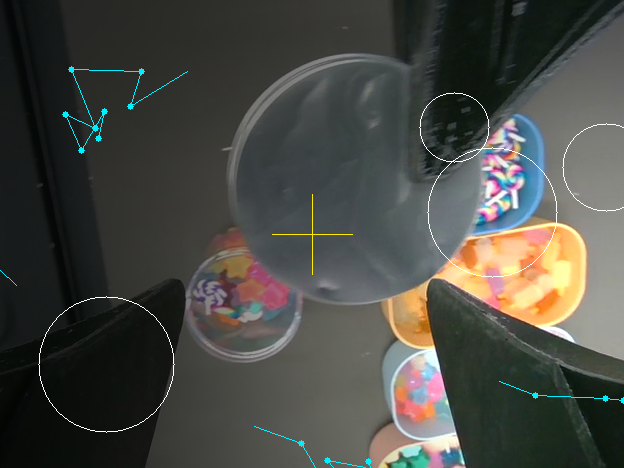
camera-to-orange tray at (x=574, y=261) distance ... 38 cm
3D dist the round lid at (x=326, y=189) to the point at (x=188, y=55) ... 27 cm
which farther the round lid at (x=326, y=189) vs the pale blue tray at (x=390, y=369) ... The pale blue tray
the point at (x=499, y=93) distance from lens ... 11 cm
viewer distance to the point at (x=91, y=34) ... 32 cm
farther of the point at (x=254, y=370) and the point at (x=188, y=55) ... The point at (x=254, y=370)
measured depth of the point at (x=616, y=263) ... 42 cm
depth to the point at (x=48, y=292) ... 37 cm
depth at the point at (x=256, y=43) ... 34 cm
